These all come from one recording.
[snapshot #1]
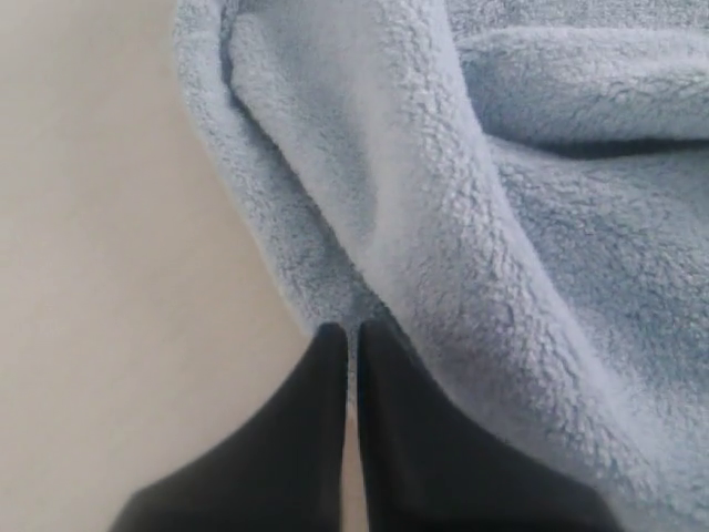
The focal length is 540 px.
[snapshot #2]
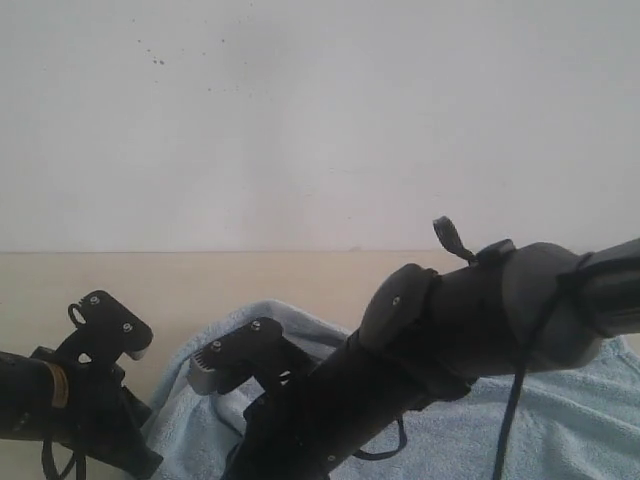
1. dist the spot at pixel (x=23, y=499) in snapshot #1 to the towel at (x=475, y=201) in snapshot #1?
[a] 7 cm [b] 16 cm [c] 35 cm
[b] 16 cm
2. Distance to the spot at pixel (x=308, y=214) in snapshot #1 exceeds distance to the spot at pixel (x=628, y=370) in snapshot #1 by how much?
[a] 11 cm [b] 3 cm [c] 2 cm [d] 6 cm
[b] 3 cm
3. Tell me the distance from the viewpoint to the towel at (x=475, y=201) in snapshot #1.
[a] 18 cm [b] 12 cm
[b] 12 cm
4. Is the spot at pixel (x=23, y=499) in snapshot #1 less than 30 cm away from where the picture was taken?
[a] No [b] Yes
[b] Yes
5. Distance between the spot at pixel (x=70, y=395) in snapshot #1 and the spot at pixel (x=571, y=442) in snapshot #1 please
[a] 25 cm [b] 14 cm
[b] 14 cm
